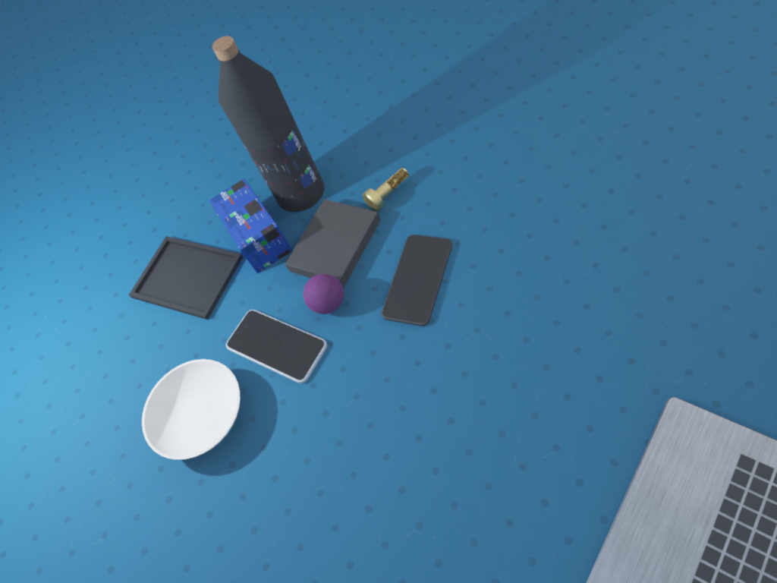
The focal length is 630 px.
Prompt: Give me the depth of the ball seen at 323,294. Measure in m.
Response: I'd estimate 0.909 metres.

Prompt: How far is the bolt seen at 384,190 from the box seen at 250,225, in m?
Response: Around 0.222 metres, point to point.

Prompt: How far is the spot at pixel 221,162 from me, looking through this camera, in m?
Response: It's about 1.183 metres away.

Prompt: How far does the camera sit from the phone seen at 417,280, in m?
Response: Maybe 0.941 metres.

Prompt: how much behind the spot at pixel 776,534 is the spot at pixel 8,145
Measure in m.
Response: The gap is 0.688 metres.

